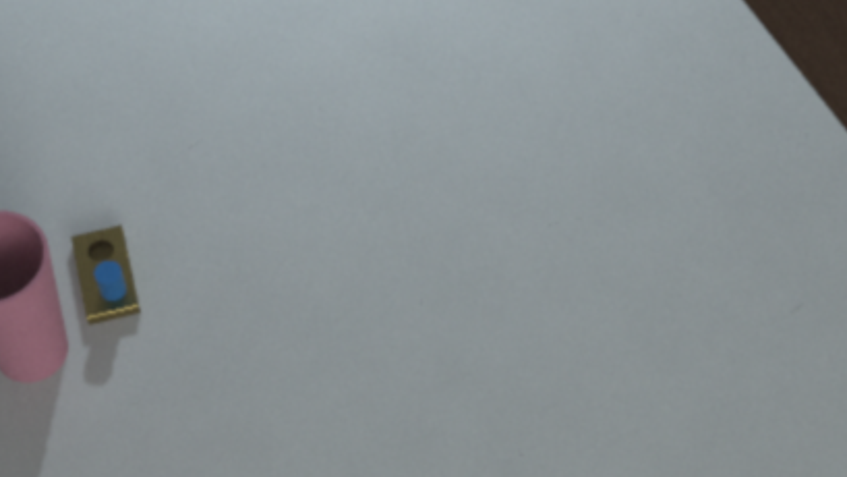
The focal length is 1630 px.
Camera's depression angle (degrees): 57
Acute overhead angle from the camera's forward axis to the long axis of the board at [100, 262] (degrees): 14
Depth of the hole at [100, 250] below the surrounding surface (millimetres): 7
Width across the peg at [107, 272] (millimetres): 18
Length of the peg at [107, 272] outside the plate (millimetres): 22
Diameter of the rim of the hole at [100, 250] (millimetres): 18
